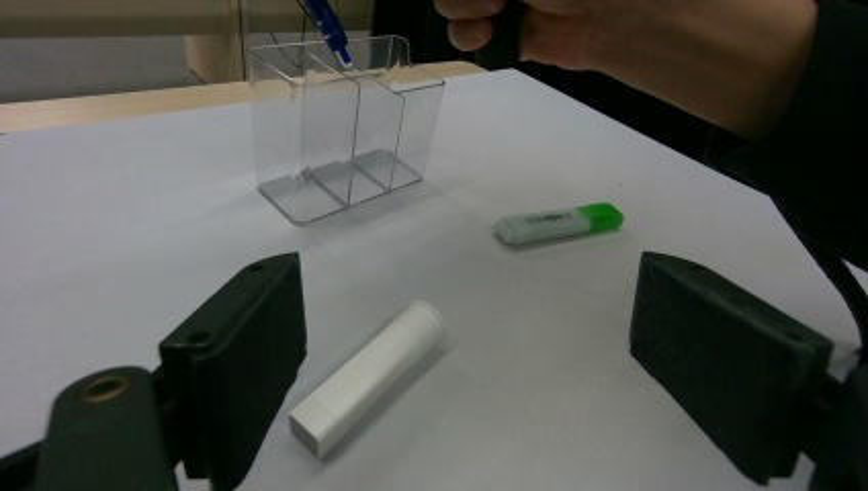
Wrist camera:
Q: will need to grip the white tube at <373, 373>, how wide is it
(Unit: meters) Leave out the unit.
A: 0.023
Q: How long is the white tube at <373, 373> in reality? (Unit: meters) Leave out the unit.
A: 0.089
Q: Depth of the green-capped highlighter at <557, 224> from the viewer? (Unit: meters) Leave out the unit.
A: 0.349
Q: What's the distance from my viewpoint to the blue pen at <330, 31>? (Unit: meters) Leave out the unit.
A: 0.248
